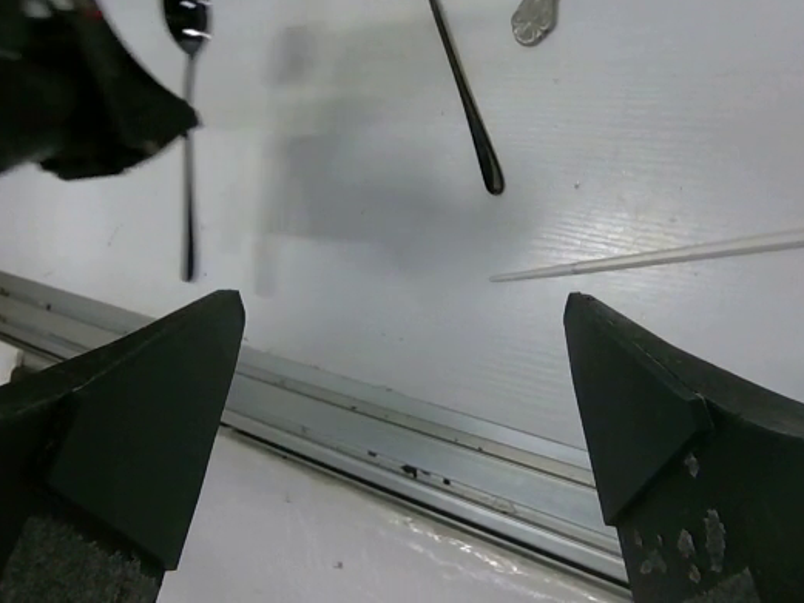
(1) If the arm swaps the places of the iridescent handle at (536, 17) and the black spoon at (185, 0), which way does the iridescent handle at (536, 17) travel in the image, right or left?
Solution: left
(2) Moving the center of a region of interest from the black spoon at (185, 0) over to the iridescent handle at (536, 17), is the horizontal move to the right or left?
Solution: right
